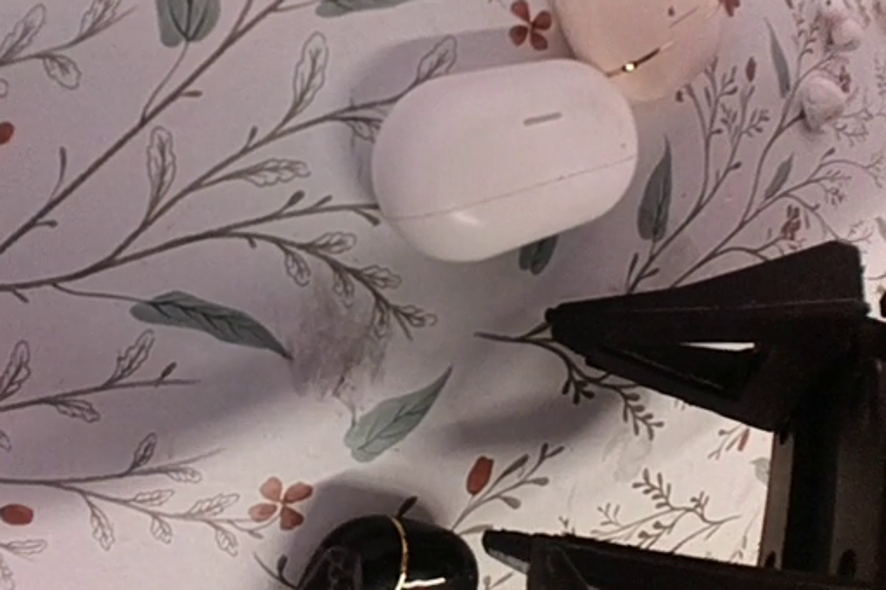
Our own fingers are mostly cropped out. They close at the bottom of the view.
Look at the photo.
my fingertips and the charging case near 495,160, less than 0.055m apart?
no
